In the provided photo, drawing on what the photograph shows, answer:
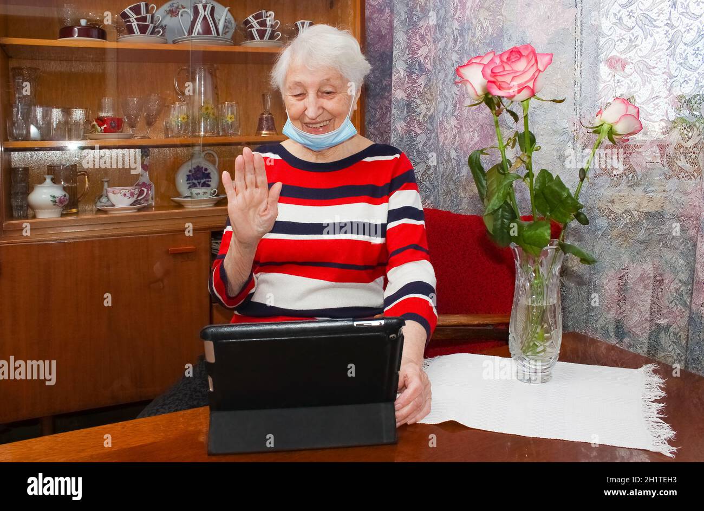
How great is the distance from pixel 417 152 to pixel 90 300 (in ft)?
4.43

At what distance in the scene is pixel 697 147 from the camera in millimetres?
1328

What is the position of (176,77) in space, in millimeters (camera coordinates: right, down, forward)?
(-693, -705, 2467)

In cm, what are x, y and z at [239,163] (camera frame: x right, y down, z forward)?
(-20, -16, 110)

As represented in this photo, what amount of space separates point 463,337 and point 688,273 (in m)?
0.53

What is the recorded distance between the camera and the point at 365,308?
4.75 ft

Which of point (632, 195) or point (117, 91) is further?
point (117, 91)

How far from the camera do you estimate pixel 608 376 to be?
1.14 meters

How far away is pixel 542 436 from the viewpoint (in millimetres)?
910

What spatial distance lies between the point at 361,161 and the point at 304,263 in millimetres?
284

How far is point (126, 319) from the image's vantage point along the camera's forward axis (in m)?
2.30

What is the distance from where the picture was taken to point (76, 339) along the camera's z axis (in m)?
2.22

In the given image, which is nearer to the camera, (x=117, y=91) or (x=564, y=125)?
(x=564, y=125)

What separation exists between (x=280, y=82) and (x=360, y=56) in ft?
0.66

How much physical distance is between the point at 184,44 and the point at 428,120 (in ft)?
3.24

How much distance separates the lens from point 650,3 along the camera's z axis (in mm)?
1419

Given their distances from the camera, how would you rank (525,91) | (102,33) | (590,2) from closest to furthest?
1. (525,91)
2. (590,2)
3. (102,33)

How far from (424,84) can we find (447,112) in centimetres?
21

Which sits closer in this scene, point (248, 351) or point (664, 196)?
point (248, 351)

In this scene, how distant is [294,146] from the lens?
1.51 m

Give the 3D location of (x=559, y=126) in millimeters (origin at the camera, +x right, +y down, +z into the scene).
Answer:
(576, -358, 1729)

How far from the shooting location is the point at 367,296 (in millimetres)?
1447

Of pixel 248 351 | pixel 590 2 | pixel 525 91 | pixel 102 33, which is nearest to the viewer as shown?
pixel 248 351
